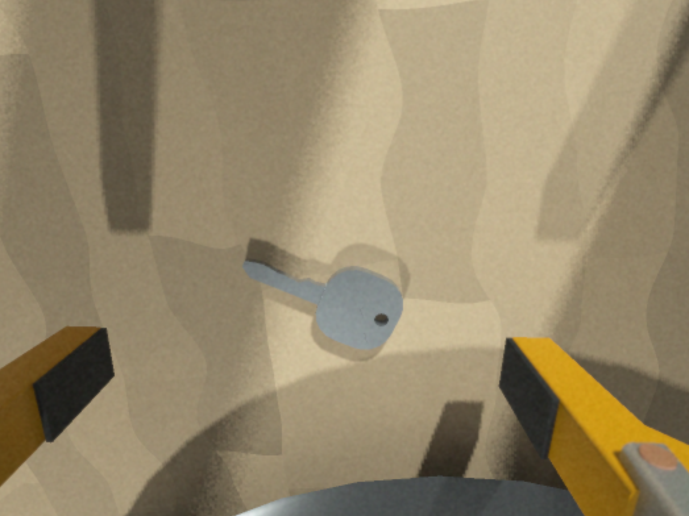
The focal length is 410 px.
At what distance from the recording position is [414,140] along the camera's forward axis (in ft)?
0.341

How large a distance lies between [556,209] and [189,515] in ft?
0.515

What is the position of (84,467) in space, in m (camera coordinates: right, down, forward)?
(-0.090, 0.072, 0.139)

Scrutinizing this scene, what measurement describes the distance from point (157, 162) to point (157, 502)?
11.9 cm

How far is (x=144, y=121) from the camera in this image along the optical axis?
10.3 cm

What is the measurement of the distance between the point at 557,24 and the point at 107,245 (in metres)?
0.128

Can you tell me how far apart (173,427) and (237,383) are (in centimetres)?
2.8

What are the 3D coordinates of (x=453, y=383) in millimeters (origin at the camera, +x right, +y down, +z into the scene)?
(33, 38, 127)

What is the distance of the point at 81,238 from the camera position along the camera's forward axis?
113mm

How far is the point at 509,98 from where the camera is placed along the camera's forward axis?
101mm

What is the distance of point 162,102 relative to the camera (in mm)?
101

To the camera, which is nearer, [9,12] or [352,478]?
[9,12]

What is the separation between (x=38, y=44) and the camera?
9.7 centimetres

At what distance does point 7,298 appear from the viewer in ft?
0.390

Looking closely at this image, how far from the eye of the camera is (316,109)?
0.334 ft
